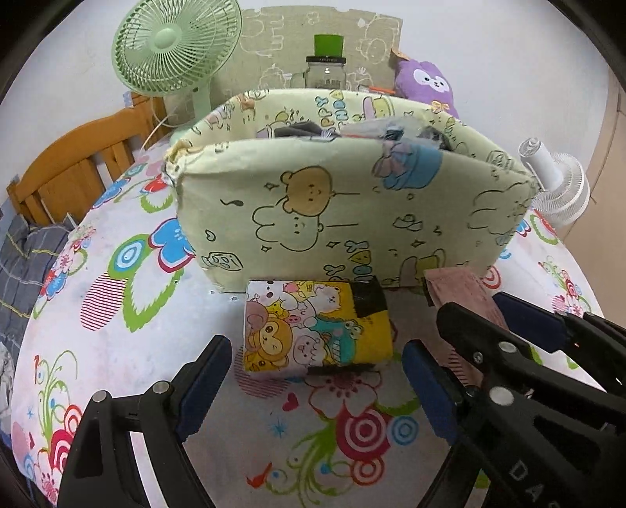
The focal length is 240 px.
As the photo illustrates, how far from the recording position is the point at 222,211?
0.298ft

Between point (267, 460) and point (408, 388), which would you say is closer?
point (267, 460)

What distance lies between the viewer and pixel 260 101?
6.73 inches

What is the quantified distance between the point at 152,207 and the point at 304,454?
272mm

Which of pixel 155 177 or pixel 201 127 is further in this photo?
pixel 155 177

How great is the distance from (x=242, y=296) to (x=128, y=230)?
0.168m

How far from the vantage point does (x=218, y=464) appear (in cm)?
8.6

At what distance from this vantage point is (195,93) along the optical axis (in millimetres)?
310

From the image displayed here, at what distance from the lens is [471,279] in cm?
12.3

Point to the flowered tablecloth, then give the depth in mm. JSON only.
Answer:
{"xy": [117, 351], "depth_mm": 117}

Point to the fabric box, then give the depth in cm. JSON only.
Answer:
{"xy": [344, 218], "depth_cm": 10.2}

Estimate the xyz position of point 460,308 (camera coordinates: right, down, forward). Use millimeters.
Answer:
(65, 16, 94)

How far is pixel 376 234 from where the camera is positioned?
4.36 inches

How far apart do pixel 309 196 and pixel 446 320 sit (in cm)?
8.3

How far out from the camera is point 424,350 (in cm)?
9.4

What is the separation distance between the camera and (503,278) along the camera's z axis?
165 millimetres

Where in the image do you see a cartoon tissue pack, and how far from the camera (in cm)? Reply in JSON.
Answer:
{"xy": [317, 324], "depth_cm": 11.2}

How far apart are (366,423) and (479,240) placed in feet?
0.393

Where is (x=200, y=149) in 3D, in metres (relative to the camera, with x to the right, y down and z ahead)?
(-0.042, -0.046, 0.073)

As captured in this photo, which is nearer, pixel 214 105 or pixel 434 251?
pixel 434 251

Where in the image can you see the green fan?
[176,47]
